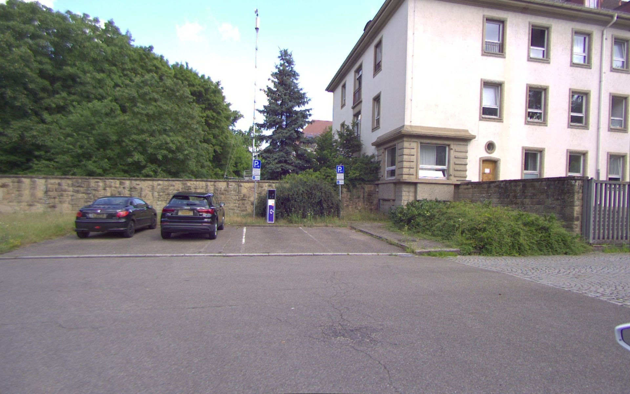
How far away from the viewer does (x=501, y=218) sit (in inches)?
424

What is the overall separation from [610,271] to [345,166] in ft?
48.4

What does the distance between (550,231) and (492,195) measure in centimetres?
449

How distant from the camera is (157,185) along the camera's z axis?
18.0 metres

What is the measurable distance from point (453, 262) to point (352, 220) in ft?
30.8

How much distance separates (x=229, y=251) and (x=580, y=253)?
1044 centimetres

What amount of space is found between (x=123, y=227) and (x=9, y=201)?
10.8m

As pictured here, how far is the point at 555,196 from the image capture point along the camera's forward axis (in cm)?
1204

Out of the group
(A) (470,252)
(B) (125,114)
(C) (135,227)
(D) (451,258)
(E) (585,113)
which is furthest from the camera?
(B) (125,114)

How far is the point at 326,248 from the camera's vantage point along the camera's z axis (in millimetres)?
9685

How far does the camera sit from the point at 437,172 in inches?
728

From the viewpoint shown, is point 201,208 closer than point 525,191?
Yes

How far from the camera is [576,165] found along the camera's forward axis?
19.8m

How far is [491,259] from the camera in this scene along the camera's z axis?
8.50m

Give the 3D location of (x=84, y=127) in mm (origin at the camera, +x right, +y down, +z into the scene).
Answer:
(-18251, -5429, 25321)

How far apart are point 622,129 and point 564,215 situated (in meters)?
14.2

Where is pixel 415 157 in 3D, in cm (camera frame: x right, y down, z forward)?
(530, -217, 1745)

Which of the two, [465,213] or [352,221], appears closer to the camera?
[465,213]

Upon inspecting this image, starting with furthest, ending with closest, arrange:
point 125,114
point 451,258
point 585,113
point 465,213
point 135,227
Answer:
point 125,114 → point 585,113 → point 135,227 → point 465,213 → point 451,258

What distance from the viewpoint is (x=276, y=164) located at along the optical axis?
20.4 m

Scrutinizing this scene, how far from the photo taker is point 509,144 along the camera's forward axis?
61.2 feet

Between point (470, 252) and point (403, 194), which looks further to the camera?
point (403, 194)

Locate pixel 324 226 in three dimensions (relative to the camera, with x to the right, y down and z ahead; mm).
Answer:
(312, 1240, 15258)
